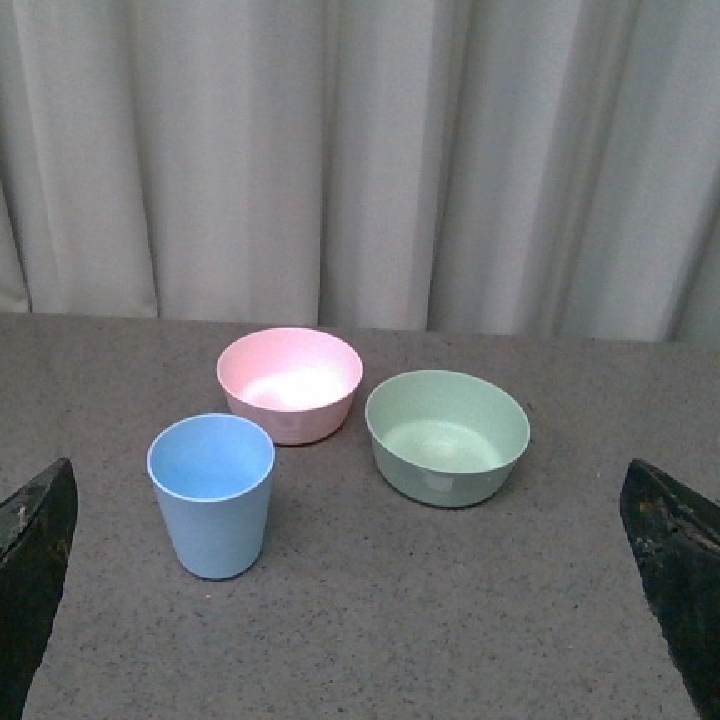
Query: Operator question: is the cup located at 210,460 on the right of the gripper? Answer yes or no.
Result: No
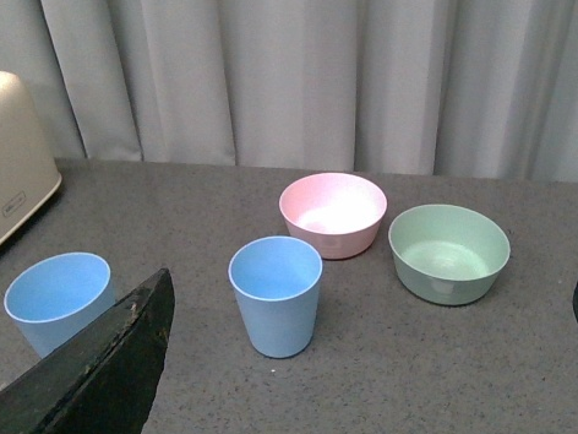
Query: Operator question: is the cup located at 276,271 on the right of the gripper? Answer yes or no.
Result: No
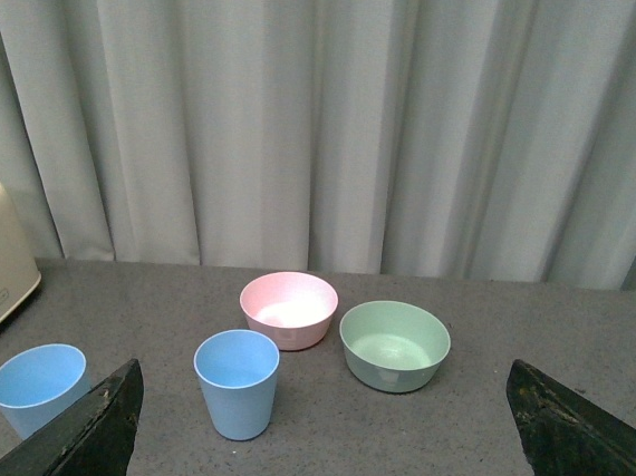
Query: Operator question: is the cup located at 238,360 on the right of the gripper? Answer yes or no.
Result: No
